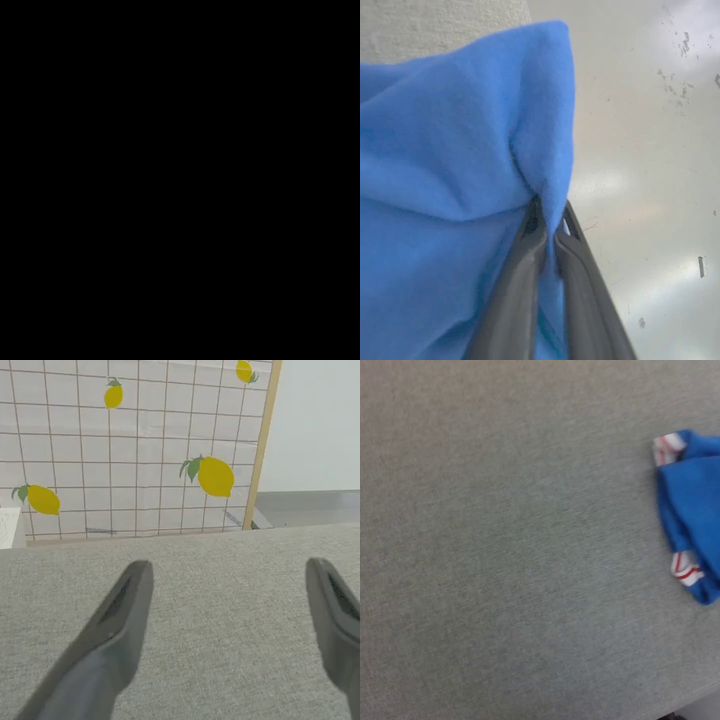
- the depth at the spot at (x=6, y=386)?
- About 63.8 cm
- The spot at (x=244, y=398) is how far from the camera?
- About 73.2 cm
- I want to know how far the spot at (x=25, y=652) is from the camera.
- About 18.1 cm
